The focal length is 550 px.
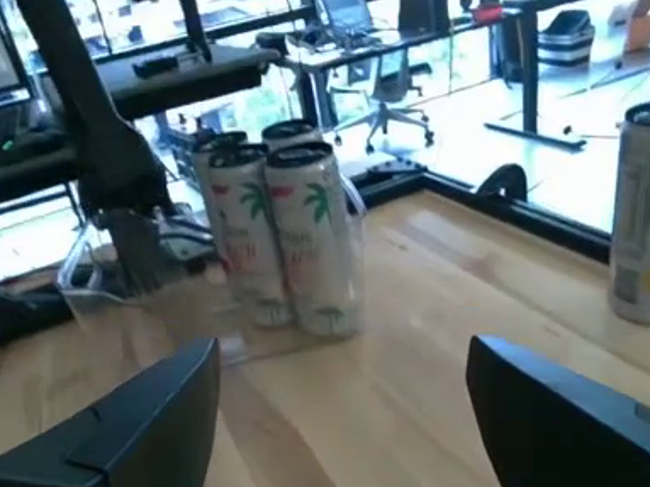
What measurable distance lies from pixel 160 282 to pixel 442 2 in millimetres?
2456

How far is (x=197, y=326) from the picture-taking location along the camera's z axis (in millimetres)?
524

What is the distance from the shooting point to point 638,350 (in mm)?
402

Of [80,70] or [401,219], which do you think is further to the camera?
[401,219]

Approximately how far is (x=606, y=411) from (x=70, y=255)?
475 millimetres

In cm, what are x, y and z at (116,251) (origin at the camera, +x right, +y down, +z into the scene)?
(-21.8, 0.9, 56.5)

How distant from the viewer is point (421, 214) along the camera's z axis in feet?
2.191

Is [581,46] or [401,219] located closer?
[401,219]

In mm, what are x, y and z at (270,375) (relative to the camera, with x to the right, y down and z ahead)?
(-44, 108, 443)

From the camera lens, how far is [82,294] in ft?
1.424

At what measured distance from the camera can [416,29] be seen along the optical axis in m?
2.661

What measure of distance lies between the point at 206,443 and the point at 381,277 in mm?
466

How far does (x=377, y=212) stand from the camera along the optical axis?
695 mm

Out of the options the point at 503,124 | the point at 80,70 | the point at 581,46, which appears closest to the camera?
the point at 80,70

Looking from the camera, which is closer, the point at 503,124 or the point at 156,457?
the point at 156,457

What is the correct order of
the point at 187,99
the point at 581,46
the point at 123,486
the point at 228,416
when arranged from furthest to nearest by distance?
1. the point at 581,46
2. the point at 187,99
3. the point at 228,416
4. the point at 123,486

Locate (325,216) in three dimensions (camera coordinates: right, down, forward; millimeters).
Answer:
(-1, -20, 419)

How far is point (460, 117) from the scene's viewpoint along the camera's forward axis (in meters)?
3.788

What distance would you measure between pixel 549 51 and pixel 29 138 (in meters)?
3.890

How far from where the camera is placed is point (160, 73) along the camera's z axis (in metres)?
1.115

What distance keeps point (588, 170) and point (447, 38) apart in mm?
929

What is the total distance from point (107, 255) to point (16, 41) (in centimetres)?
247.4

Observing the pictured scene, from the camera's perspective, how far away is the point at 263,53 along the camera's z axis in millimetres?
1133
